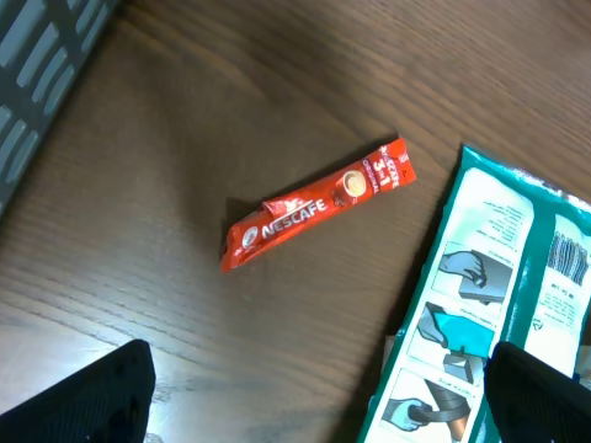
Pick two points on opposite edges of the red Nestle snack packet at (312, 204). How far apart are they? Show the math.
True span ~ 2.6 cm
Edge pixels: (304, 187), (321, 222)
Span in pixels = sqrt((321 - 304)**2 + (222 - 187)**2) = 39 px
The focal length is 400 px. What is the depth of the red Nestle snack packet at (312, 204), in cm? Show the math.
Distance = focal length * true span / span in pixels = 400 * 2.6 / 39 = 26.7 cm
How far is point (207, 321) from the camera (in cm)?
25.8
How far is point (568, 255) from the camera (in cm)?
30.0
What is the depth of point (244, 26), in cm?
27.3
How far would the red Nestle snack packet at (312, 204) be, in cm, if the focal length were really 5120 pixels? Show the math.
Distance = focal length * true span / span in pixels = 5120 * 2.6 / 39 = 341.3 cm
